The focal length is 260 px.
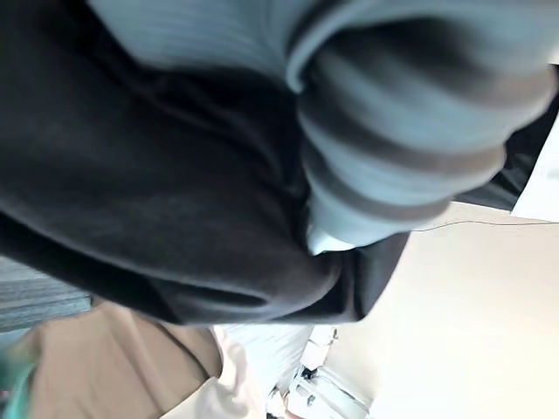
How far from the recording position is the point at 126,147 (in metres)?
0.092

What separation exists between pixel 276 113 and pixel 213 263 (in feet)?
0.199

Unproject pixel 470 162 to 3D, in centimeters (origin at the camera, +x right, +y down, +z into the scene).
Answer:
(5.0, -1.5, 7.2)

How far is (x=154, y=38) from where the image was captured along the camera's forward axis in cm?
8.0

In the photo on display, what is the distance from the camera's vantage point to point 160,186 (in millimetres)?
95

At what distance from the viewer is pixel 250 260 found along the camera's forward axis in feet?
0.342

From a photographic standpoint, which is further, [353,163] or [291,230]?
[291,230]

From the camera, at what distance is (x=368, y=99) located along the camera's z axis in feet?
0.210

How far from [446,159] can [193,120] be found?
85 mm

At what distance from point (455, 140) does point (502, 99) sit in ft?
0.040

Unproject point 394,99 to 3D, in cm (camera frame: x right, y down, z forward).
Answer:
(2.5, -2.8, 6.2)

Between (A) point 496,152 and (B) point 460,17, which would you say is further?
(A) point 496,152

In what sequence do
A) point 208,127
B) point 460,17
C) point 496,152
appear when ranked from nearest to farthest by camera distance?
point 460,17 → point 496,152 → point 208,127

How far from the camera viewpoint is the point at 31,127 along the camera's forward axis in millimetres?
80

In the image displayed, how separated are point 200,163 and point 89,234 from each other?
0.044 m

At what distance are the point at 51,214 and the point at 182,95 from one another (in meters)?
0.058

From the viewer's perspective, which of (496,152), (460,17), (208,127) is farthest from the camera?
(208,127)

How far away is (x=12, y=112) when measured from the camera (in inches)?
3.04

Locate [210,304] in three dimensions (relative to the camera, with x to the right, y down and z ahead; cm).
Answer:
(-3.1, 3.5, 10.6)

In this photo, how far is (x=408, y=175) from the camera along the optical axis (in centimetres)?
7.2

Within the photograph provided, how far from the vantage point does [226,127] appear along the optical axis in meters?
0.099

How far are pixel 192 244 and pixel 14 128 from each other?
63mm

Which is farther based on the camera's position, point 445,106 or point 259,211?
point 259,211
